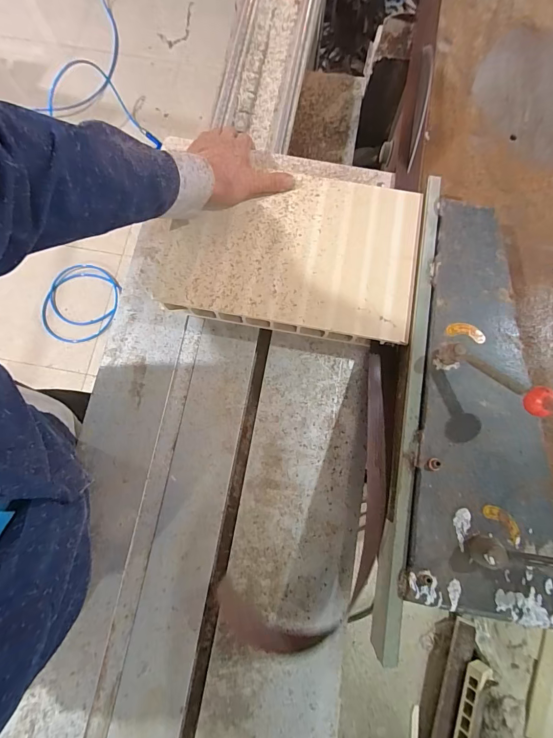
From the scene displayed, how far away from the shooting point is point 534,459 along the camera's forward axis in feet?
1.39

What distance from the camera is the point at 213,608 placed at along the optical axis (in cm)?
44.1

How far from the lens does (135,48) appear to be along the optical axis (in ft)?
5.52

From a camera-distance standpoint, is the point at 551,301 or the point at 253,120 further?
the point at 253,120

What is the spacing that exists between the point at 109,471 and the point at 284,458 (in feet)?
0.75

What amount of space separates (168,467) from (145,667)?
22.4cm

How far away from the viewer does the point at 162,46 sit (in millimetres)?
1692

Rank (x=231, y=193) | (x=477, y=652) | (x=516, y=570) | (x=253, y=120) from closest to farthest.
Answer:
(x=516, y=570) → (x=231, y=193) → (x=253, y=120) → (x=477, y=652)

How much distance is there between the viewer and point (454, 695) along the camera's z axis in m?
1.07

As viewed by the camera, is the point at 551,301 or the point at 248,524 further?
the point at 551,301

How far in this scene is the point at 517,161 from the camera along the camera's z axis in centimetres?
57.7

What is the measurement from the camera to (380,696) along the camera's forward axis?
1.12 metres

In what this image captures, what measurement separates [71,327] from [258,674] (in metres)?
1.34

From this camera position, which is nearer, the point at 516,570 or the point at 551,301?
the point at 516,570

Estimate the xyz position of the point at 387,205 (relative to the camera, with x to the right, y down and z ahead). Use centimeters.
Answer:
(15.9, -23.3, 50.9)

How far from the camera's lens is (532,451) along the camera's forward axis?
42.5cm

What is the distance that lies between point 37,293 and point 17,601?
142.8 centimetres

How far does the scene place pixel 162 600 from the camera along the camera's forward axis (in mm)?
436

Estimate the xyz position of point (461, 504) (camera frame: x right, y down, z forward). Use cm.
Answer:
(21.2, 15.5, 41.0)

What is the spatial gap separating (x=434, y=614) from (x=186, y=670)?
1079 mm

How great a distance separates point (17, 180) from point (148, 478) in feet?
1.14

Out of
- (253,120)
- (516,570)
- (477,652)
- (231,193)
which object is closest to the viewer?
(516,570)

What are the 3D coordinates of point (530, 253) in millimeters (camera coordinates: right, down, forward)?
(388, -176, 546)
